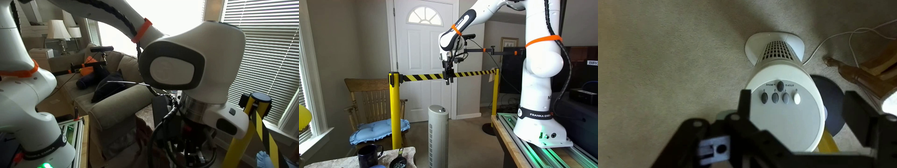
The picture puts point (751, 41) at a depth of 107.9 centimeters.
The distance separating the buttons at (785, 98) and point (696, 115) is roughly 91.4 centimeters.
Of point (809, 65) and the buttons at (785, 98), the one with the larger depth is point (809, 65).
The picture puts point (833, 39) at a depth of 104.7 centimeters.
The camera is separated from point (696, 115) by 121.7 centimeters.
From point (809, 65) to point (606, 36) it is 100.0 centimeters.
The vector from point (833, 39) to point (751, 41) has a length of 38.6 centimeters.
